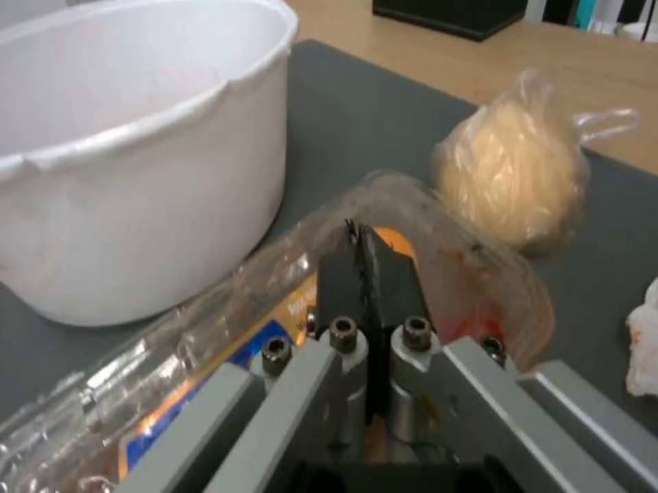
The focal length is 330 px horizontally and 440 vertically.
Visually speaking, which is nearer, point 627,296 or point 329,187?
point 627,296

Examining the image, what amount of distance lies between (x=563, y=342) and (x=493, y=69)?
0.315 m

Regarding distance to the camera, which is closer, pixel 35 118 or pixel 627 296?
pixel 627 296

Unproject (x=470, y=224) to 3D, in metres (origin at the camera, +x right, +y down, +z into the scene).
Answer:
(0.080, -0.009, 0.186)

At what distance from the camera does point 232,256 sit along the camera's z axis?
214 mm

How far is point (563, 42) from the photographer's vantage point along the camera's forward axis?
17.30 inches

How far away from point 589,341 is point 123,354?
0.778 ft

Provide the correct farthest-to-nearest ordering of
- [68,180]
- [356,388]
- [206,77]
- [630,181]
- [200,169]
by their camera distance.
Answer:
[206,77]
[630,181]
[200,169]
[68,180]
[356,388]

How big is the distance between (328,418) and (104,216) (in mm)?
131

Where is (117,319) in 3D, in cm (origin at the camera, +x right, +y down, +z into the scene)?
(-12.3, 3.2, 19.3)

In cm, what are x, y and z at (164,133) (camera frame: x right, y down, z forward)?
(-7.0, -3.6, 14.3)

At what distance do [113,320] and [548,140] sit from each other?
0.260 m

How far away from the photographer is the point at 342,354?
0.296 ft

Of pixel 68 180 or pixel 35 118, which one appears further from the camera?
pixel 35 118

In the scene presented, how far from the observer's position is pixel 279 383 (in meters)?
0.072

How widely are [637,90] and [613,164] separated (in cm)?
14.2

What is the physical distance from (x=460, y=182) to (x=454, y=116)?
151mm

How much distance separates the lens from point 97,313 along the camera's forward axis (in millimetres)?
187

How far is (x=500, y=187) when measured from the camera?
0.602 feet

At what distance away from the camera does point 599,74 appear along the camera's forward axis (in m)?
0.367

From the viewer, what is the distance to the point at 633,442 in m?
0.060

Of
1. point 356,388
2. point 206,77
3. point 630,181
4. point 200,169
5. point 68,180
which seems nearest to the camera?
point 356,388

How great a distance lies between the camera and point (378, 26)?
53.7 centimetres
